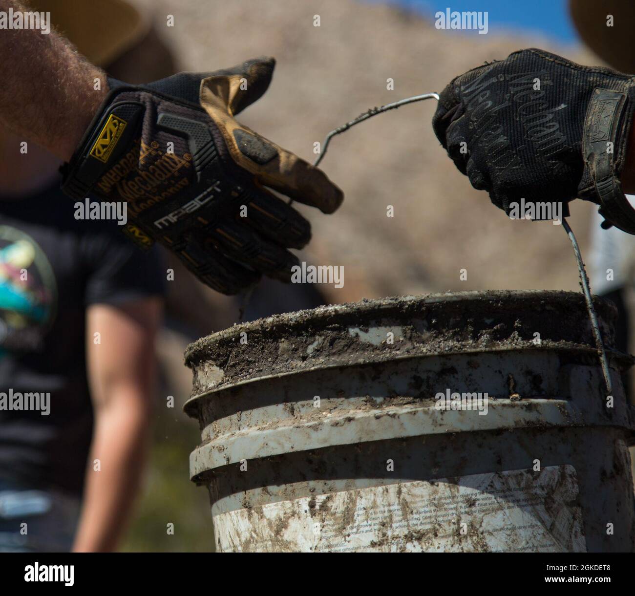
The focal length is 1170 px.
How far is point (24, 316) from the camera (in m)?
1.106
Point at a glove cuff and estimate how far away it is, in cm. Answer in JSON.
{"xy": [101, 141], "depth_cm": 84.3}
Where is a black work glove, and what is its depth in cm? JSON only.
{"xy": [201, 175], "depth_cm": 84.4}
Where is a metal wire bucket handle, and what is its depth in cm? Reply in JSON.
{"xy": [564, 222], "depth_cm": 76.1}
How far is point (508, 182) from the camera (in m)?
0.778
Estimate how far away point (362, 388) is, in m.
0.718
